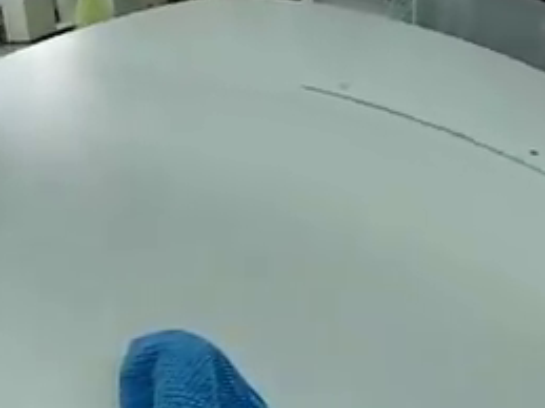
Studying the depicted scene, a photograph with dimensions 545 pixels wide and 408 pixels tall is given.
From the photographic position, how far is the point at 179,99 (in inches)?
14.75

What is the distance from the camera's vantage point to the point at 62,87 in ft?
1.352

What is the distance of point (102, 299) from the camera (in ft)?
0.581

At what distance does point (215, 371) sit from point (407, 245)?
0.463 feet

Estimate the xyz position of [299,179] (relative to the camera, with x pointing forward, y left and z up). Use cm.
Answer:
(27.3, -1.7, 1.5)

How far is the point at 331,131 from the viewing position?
34.0cm

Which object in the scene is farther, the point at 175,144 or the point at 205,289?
the point at 175,144

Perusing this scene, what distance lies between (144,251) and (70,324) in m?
0.055

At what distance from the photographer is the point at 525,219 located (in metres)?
0.272

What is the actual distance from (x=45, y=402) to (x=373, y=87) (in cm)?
41.7

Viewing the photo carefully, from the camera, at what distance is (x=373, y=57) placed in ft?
1.837

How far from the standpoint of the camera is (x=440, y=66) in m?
0.586

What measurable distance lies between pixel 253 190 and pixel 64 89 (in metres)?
0.270

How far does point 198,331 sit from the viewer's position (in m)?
0.168

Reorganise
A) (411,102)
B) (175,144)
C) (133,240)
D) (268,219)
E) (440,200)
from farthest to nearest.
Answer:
(411,102) → (175,144) → (440,200) → (268,219) → (133,240)

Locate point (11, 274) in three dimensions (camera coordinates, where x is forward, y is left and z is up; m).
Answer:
(0.184, 0.124, -0.031)

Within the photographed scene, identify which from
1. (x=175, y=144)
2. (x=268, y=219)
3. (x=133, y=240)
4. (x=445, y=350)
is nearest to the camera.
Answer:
(x=445, y=350)

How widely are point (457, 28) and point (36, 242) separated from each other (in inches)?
41.80

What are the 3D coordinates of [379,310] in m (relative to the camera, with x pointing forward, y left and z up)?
(0.189, -0.049, -0.044)

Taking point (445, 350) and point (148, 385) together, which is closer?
point (148, 385)

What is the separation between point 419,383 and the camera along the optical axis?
0.158 meters

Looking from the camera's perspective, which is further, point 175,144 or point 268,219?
point 175,144

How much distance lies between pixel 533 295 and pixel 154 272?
0.199 meters
